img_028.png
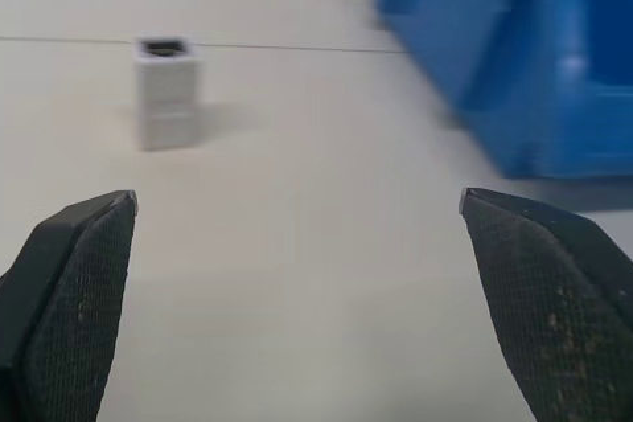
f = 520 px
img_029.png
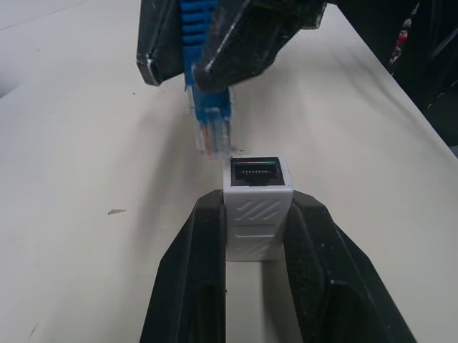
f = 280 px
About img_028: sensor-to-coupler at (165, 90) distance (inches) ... 6.7
